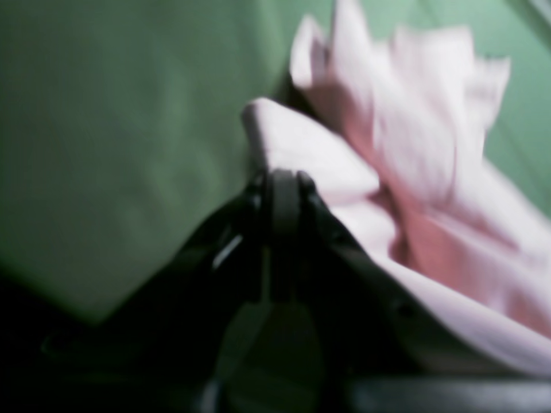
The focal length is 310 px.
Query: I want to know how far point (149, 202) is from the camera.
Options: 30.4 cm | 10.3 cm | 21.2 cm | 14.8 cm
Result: 21.2 cm
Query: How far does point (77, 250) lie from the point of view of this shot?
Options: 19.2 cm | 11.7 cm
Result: 19.2 cm
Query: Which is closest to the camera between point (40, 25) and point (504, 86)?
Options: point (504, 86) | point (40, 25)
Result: point (40, 25)
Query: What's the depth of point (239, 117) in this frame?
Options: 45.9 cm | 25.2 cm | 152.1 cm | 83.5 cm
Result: 25.2 cm
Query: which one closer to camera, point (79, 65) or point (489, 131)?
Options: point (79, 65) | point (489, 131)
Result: point (79, 65)
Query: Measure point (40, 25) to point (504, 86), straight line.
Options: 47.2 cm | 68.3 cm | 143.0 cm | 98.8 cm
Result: 47.2 cm
